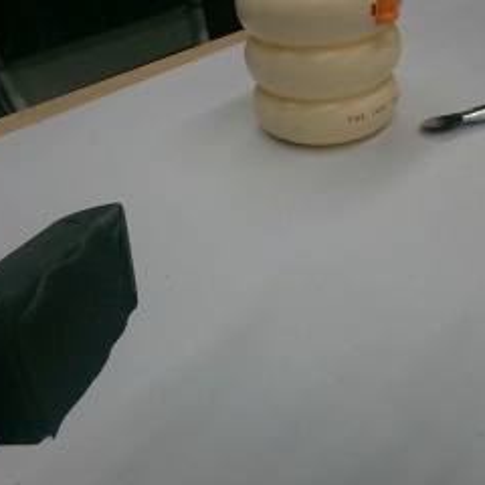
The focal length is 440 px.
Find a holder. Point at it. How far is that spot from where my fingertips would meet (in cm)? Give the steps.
Where the fingertips would meet: pixel (322, 223), depth ≈ 10.8 cm
Holder: pixel (326, 69), depth ≈ 26.0 cm
Ahead = object depth - fingertip depth = 26.0 - 10.8 = 15.2 cm
Right of the fingertips ≈ 0.9 cm
Down from the fingertips ≈ -9.8 cm
Total distance = √(ahead² + right² + down²) = √(15.2² + 0.9² + (-9.8)²) = 18.1 cm
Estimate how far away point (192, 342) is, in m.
0.19
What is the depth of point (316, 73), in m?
0.26
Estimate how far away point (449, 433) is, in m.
0.15
